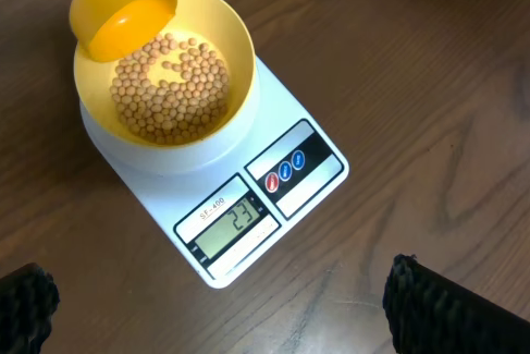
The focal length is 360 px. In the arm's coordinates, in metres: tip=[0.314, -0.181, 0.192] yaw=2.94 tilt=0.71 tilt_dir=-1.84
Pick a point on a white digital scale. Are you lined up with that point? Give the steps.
White digital scale: pixel (278, 112)
Going straight down, the gripper lands at: (206, 261)
Offset right in the picture ≈ 0.057 m
Offset up in the picture ≈ 0.120 m
Picture right, in the arm's axes = (cos(yaw), sin(yaw)) = (cos(2.94), sin(2.94)) = (-0.980, 0.200)
Picture up, in the arm's axes = (-sin(yaw), cos(yaw)) = (-0.200, -0.980)
Move = offset right × picture right + offset up × picture up = 0.057 × (-0.980, 0.200) + 0.120 × (-0.200, -0.980) = (-0.080, -0.106) m
Target = tip + move = (0.314, -0.181) + (-0.080, -0.106) = (0.234, -0.287) m
Length of the move = √((-0.080)² + (-0.106)²) = 0.133 m
Lined up (within 0.02 m)? 0.133 ≥ 0.02, so no
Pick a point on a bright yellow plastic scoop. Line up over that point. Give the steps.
Bright yellow plastic scoop: pixel (126, 8)
Going straight down, the gripper lands at: (206, 261)
Offset right in the picture ≈ -0.051 m
Offset up in the picture ≈ 0.145 m
Picture right, in the arm's axes = (cos(yaw), sin(yaw)) = (cos(2.94), sin(2.94)) = (-0.980, 0.200)
Picture up, in the arm's axes = (-sin(yaw), cos(yaw)) = (-0.200, -0.980)
Move = offset right × picture right + offset up × picture up = -0.051 × (-0.980, 0.200) + 0.145 × (-0.200, -0.980) = (0.021, -0.152) m
Target = tip + move = (0.314, -0.181) + (0.021, -0.152) = (0.335, -0.333) m
Length of the move = √(0.021² + (-0.152)²) = 0.153 m
Already lined up (within 0.02 m)? 0.153 ≥ 0.02, so no
